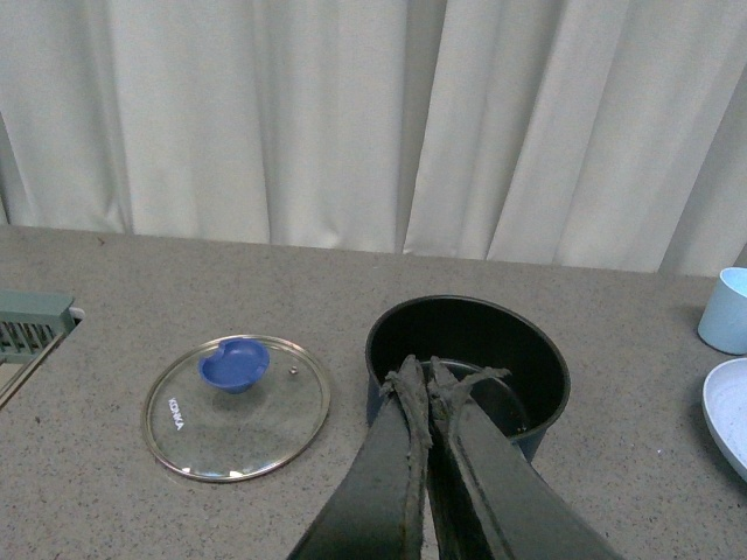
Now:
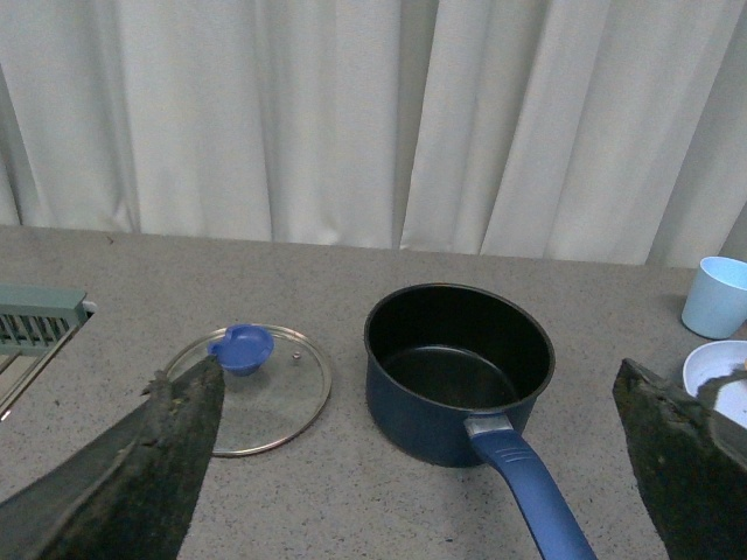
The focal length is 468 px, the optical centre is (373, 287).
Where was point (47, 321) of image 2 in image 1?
[32, 327]
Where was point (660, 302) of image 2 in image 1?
[674, 313]
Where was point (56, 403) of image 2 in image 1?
[37, 420]
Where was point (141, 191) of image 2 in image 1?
[134, 191]
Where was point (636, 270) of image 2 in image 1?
[649, 278]
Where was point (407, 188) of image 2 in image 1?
[412, 191]
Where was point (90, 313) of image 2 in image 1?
[77, 320]
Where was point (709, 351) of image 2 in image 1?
[729, 369]
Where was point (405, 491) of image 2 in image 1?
hidden
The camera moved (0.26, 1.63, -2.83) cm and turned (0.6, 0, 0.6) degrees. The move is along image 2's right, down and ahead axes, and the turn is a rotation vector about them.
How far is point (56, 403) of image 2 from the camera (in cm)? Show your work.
Match in image 1: (37, 420)
Lens distortion: small
Without the rotation = (37, 420) rotated by (-0.6, 0, -0.6) degrees = (37, 429)
Shift in y = 429 - 403 = 26 px
Pixels from centre = 429 - 287 = 142 px
Depth = (focal length * move down - pixels from centre * move ahead) / shift = (468 * 1.63 - 142 * (-2.83)) / 26 = (762.84 - (-401.86)) / 26 = 1164.7 / 26 = 44.8 cm
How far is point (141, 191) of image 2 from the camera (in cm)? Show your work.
Match in image 1: (134, 191)
Lens distortion: small
Without the rotation = (134, 191) rotated by (-0.6, 0, -0.6) degrees = (134, 199)
Shift in y = 199 - 191 = 8 px, too small to triangulate
Depth by eye ~ 68.2 cm
